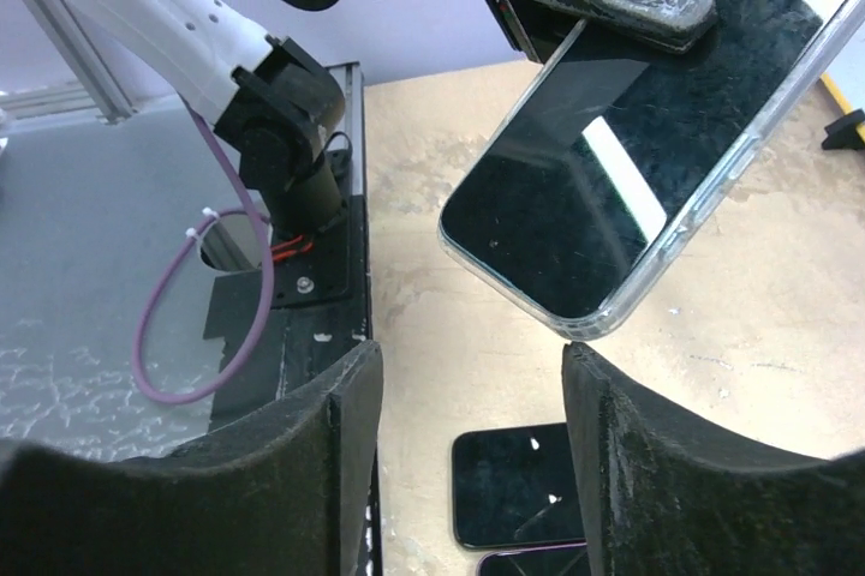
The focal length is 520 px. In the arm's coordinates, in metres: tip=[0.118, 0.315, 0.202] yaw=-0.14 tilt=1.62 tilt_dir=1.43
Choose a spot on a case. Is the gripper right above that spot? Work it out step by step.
Case: pixel (579, 329)
Where the gripper would land: (510, 544)
Error right in the image ≈ 0.030 m
Error up in the image ≈ -0.004 m
Image right, in the arm's axes = (cos(yaw), sin(yaw)) = (cos(-0.14), sin(-0.14)) = (0.990, -0.140)
Image up, in the arm's axes = (-sin(yaw), cos(yaw)) = (0.140, 0.990)
Move = error right * image right + error up * image up = 0.030 * (0.990, -0.140) + (-0.004) * (0.140, 0.990) = (0.029, -0.008) m
Target = tip + move = (0.118, 0.315) + (0.029, -0.008) = (0.147, 0.307) m
Length of the move = sqrt(0.029^2 + (-0.008)^2) = 0.030 m
Lined up (within 0.02 m)? 0.030 >= 0.02, so no
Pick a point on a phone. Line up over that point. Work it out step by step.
Phone: pixel (632, 132)
Where the gripper would land: (510, 544)
Error right in the image ≈ 0.049 m
Error up in the image ≈ 0.044 m
Image right, in the arm's axes = (cos(yaw), sin(yaw)) = (cos(-0.14), sin(-0.14)) = (0.990, -0.140)
Image up, in the arm's axes = (-sin(yaw), cos(yaw)) = (0.140, 0.990)
Move = error right * image right + error up * image up = 0.049 * (0.990, -0.140) + 0.044 * (0.140, 0.990) = (0.055, 0.037) m
Target = tip + move = (0.118, 0.315) + (0.055, 0.037) = (0.173, 0.352) m
Length of the move = sqrt(0.055^2 + 0.037^2) = 0.066 m
Lined up before the move (within 0.02 m)? 0.066 >= 0.02, so no
